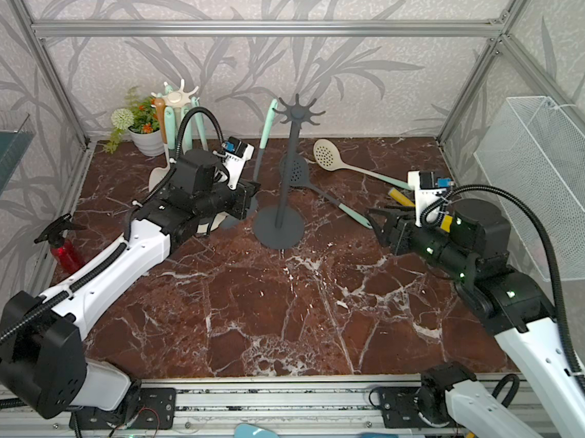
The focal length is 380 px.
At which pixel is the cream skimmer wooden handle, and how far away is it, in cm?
(160, 103), 72.6 cm
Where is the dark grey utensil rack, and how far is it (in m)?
(276, 227), 1.014 m
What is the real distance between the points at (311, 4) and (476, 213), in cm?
65.0
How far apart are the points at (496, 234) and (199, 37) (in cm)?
80.9
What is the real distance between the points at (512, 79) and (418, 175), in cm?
58.1
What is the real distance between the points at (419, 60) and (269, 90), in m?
0.43
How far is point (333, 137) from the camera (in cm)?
124.8
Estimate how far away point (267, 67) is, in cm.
107.7
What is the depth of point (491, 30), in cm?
95.2
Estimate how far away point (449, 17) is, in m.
0.96
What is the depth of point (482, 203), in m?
0.54
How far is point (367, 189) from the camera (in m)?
1.10
